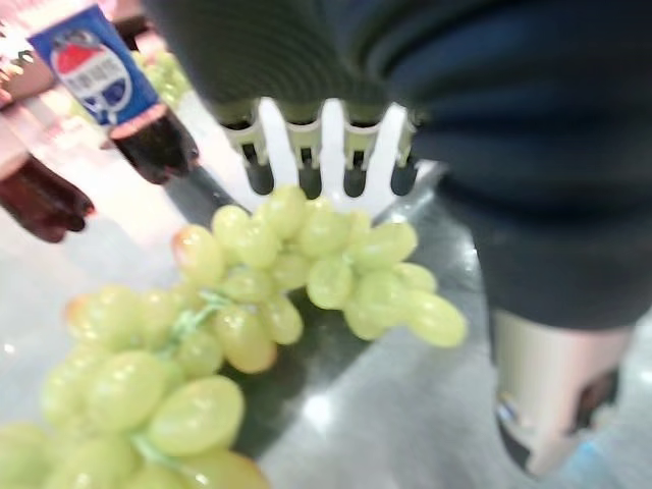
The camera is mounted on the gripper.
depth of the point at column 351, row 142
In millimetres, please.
Depth: 138mm.
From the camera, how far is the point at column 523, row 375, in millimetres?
I'd say 81mm.
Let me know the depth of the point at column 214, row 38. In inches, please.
Looks like 2.6in.
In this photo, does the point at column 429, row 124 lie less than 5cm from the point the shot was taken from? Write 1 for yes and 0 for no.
0
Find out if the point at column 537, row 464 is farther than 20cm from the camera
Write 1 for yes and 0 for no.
0
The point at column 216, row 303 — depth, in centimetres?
About 16.8cm.
